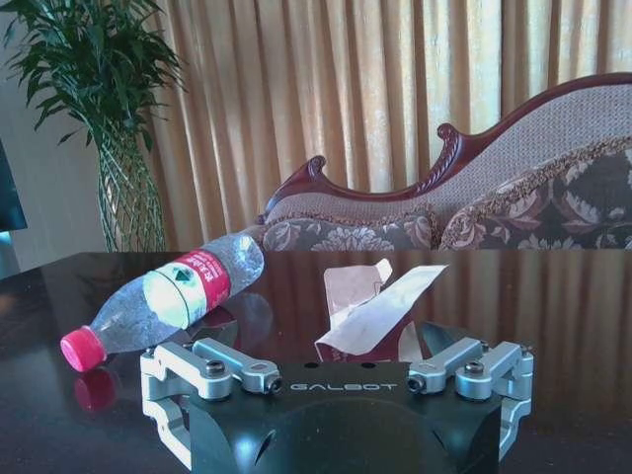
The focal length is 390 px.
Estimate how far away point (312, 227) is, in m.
1.555
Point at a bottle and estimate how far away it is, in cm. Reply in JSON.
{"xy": [164, 300], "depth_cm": 34.4}
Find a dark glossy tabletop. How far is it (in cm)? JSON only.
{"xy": [553, 296], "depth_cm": 34.5}
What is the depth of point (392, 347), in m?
0.295
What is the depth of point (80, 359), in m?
0.295
